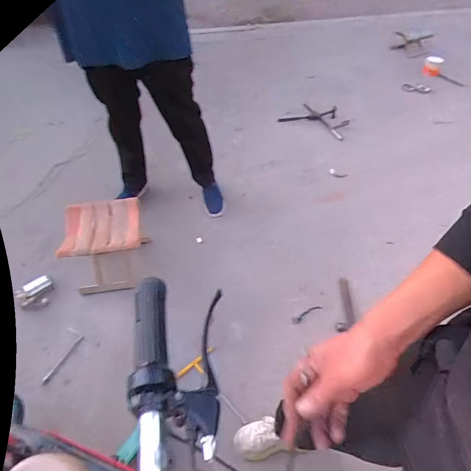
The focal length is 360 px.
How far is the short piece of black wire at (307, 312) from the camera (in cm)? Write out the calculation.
Opposite edges: (292, 323), (320, 306)
True size ≈ 12.8 cm
Size in the image = √((320 − 292)² + (323 − 306)²) = 33 px
Depth = focal length × true size / size in the image = 360 × 12.8 / 33 = 139.6 cm
